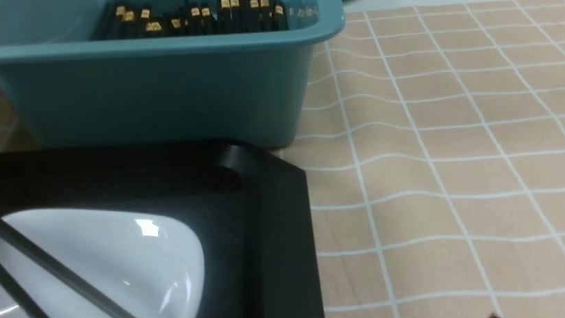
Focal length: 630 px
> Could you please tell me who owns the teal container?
I can't tell from the photo.
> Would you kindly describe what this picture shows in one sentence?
A teal container holding black sticks with gold-coloured markings and a black tray with a glossy white object sit on a tan surface with a white grid pattern.
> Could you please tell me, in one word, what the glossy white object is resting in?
Tray
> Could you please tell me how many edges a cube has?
Twelve edges
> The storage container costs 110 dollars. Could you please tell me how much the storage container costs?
The storage container costs 110 dollars.
> how far away is the brown checked table @ (511, 153) from the flat black textured tray @ (282, 277)
Give it in millimetres. Leave out the unit.
202
> Report the depth value at the flat black textured tray @ (282, 277). Give it in millimetres. Leave out the unit.
280
> Please compare the brown checked table @ (511, 153) and the surface at (427, 292) and say which is nearer to the camera.
surface at (427, 292)
> From this vantage point, how far off is the surface at (143, 30)? Give it in millimetres. Leave out the unit.
560
